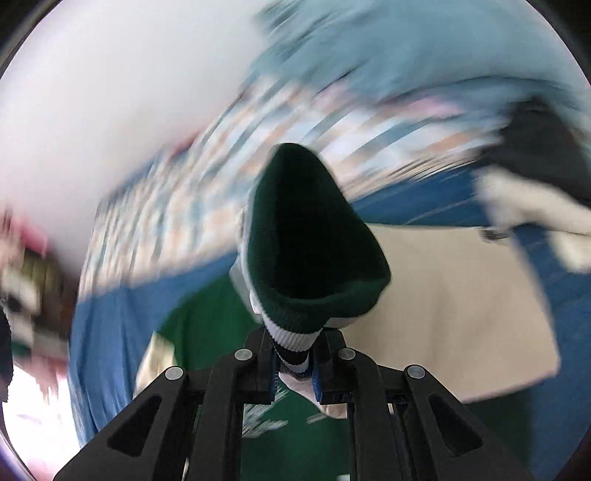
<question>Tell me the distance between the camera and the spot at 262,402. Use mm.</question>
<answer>64 mm.</answer>
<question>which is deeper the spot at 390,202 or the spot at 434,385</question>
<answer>The spot at 390,202.</answer>
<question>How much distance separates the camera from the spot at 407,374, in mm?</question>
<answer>62 mm.</answer>
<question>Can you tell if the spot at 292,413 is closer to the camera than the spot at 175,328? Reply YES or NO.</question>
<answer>YES.</answer>
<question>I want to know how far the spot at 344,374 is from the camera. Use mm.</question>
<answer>68 mm.</answer>
